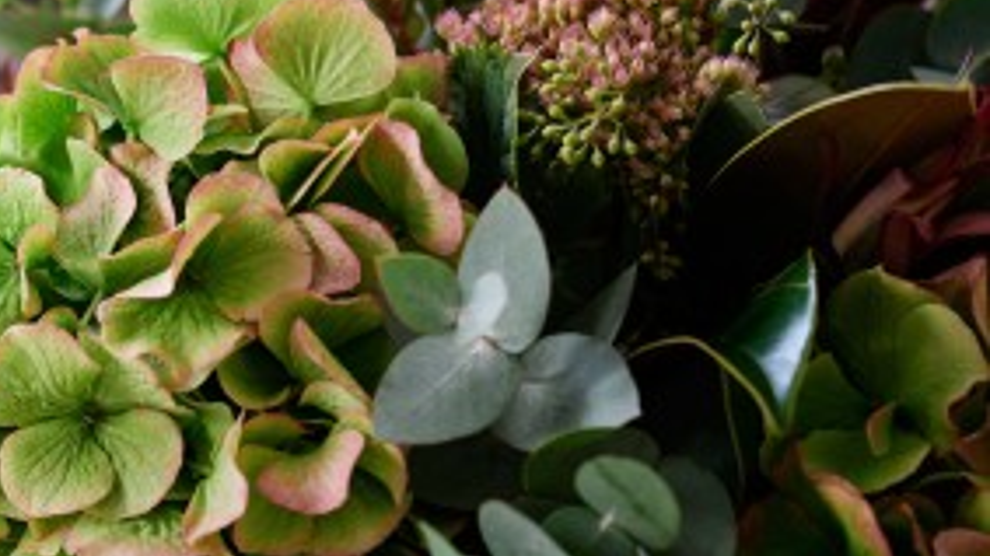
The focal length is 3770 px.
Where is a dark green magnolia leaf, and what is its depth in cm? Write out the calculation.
Pixel: (813, 176)
Endpoints: (694, 267), (967, 89)
Apparent size = sqrt((967 - 694)^2 + (267 - 89)^2) = 326 px
Physical size: about 6.9 cm
Distance from the camera = focal length * physical size / apparent size = 3770 * 6.9 / 326 = 79.8 cm
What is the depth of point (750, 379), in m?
0.766
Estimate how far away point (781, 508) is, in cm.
76.7
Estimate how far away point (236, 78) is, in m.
0.801
